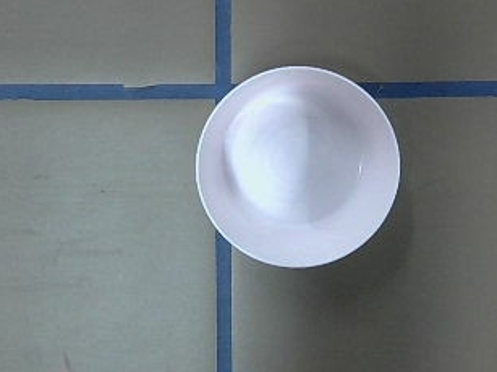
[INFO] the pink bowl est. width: 119 mm
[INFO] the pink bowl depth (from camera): 476 mm
